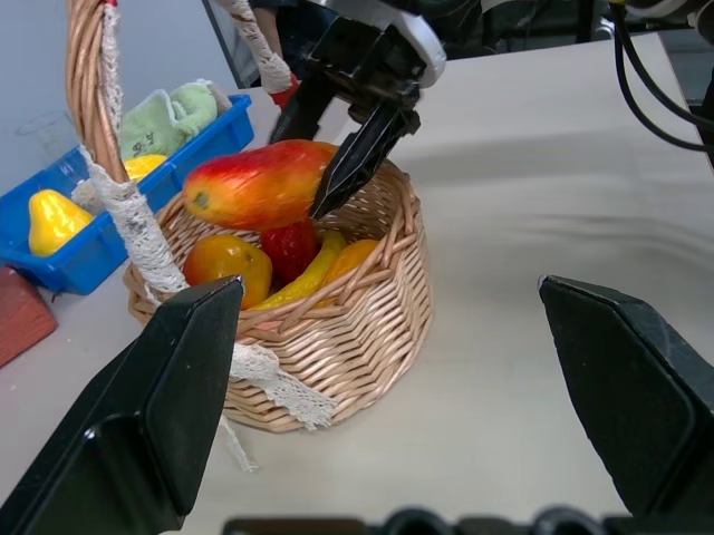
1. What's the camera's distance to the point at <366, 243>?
Roughly 32.6 cm.
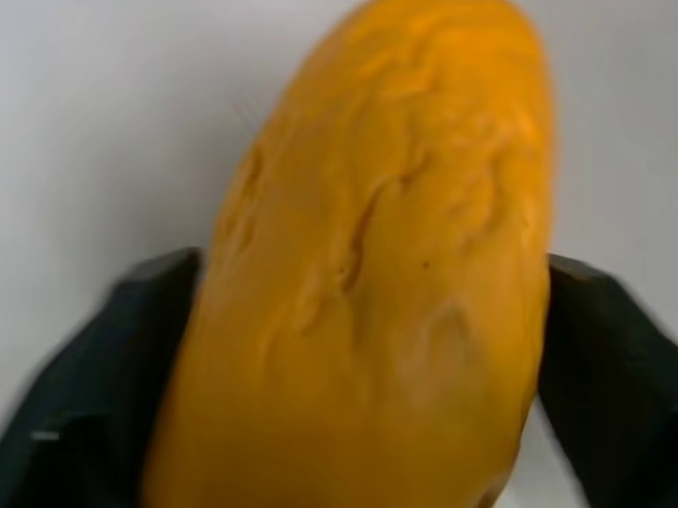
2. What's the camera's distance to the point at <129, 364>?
Roughly 6.5 cm.
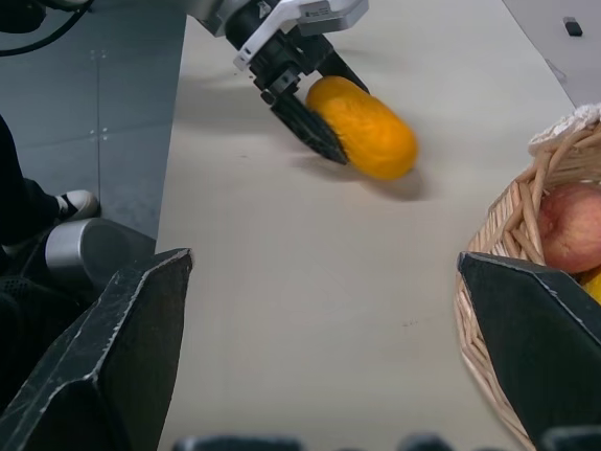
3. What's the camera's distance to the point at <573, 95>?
Roughly 41.3 cm.
